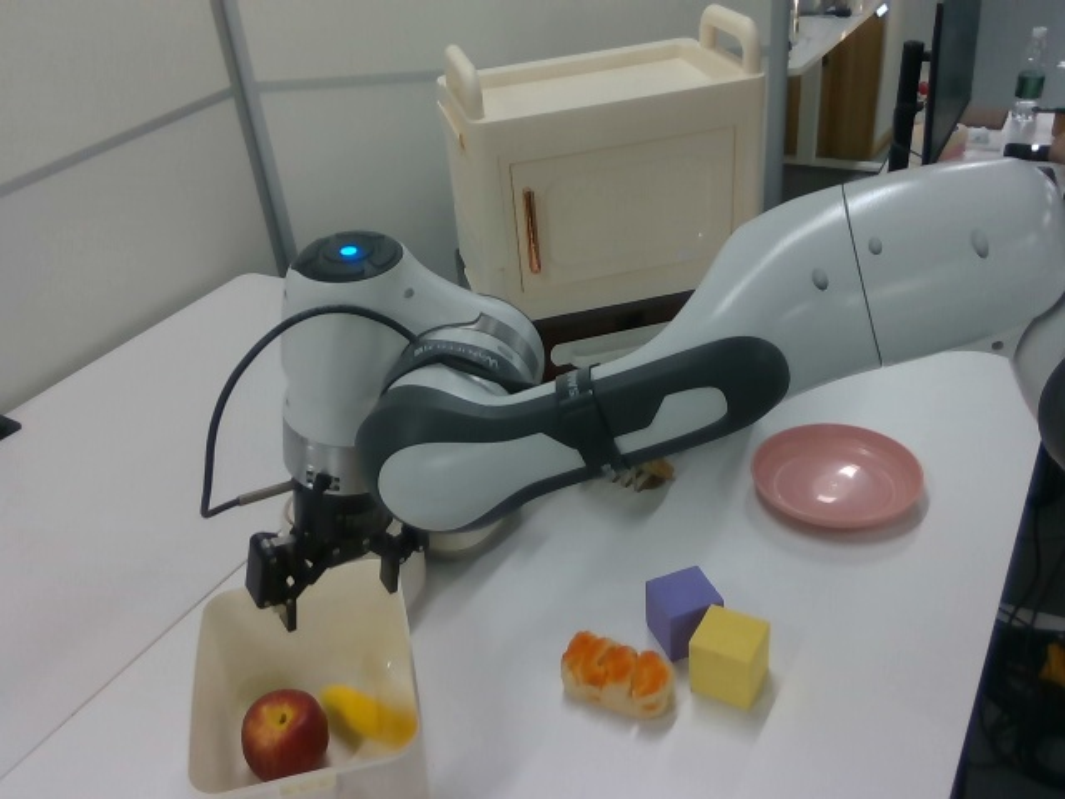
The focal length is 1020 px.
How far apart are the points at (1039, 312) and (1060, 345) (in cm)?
2.4
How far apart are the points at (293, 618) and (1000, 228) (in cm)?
59.1
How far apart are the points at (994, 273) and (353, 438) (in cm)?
40.9
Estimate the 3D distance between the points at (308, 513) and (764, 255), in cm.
38.6
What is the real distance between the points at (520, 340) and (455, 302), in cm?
4.9
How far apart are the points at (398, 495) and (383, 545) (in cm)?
24.2
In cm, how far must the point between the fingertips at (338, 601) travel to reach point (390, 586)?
4.5
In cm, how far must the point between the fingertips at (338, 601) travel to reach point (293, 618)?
4.9
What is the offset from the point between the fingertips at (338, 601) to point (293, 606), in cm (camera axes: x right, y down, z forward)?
-2.7, -0.6, -4.8
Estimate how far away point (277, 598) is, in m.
0.804
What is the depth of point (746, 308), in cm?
55.5
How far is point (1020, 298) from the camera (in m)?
0.544
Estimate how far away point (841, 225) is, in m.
0.557
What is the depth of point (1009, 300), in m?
0.544
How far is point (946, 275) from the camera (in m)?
0.540
